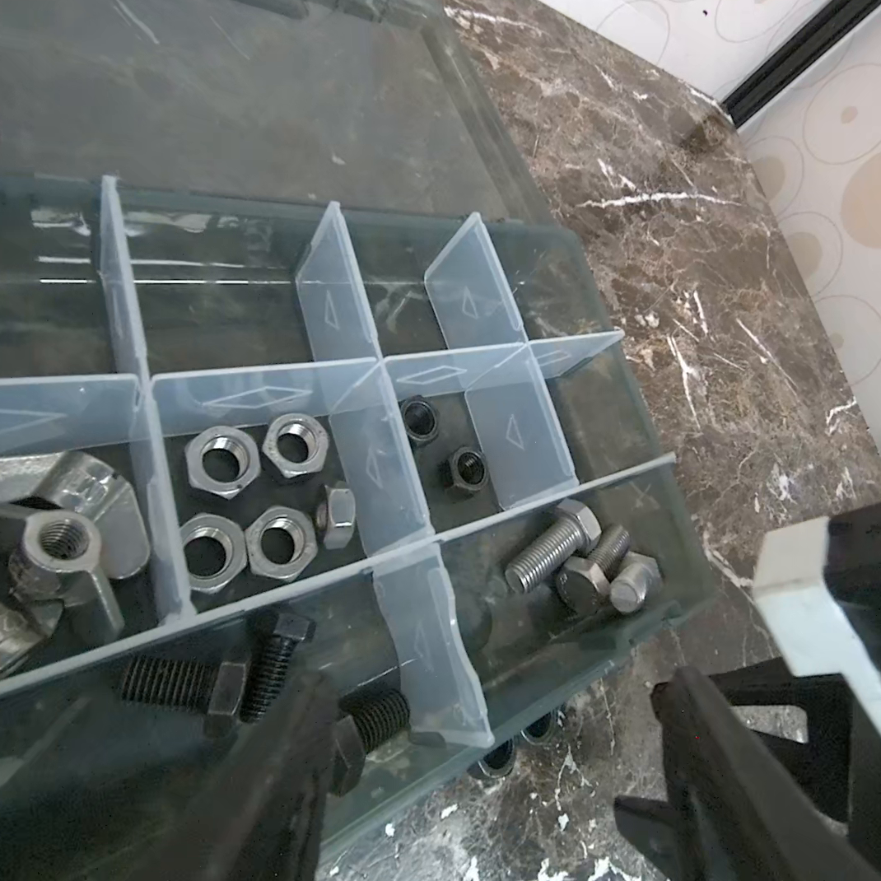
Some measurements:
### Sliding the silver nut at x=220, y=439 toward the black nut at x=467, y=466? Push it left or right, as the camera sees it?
Right

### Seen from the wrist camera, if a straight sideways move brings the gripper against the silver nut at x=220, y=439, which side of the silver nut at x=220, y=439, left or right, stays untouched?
Left

